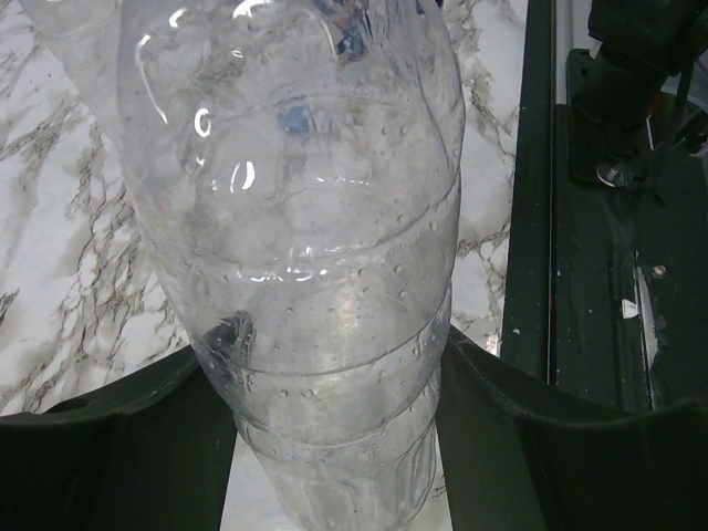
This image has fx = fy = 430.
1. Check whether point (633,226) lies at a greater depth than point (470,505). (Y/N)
Y
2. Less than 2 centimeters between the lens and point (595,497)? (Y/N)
N
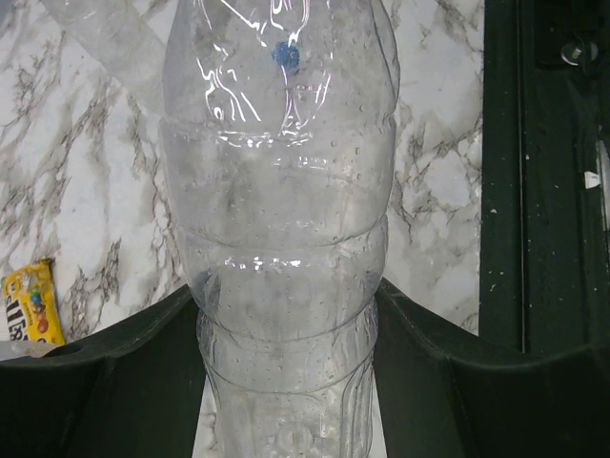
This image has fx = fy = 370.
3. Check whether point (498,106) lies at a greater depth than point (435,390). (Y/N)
Y
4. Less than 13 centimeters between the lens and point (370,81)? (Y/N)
Y
